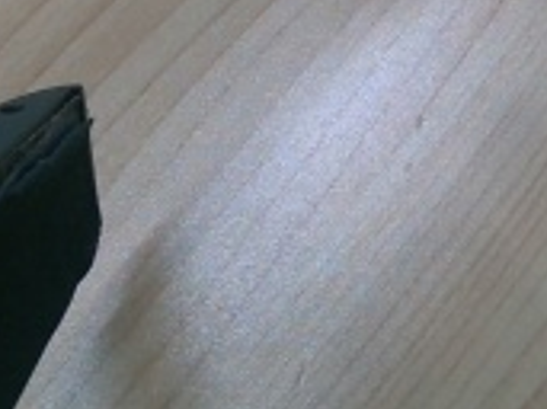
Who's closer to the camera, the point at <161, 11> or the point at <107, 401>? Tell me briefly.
Pretty sure it's the point at <107, 401>.
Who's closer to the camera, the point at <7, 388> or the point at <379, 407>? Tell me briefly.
Pretty sure it's the point at <7, 388>.
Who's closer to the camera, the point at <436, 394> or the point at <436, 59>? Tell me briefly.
Pretty sure it's the point at <436, 394>.
